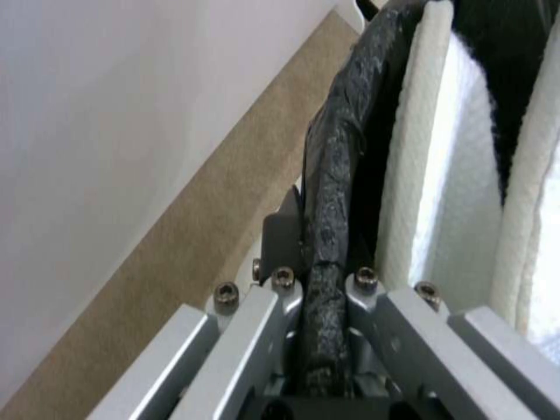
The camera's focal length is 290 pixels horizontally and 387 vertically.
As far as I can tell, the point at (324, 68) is 95.4 cm from the camera.
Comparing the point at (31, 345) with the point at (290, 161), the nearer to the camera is the point at (31, 345).
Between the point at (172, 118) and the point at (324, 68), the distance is 62.6 cm.
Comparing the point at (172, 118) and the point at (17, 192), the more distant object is the point at (172, 118).
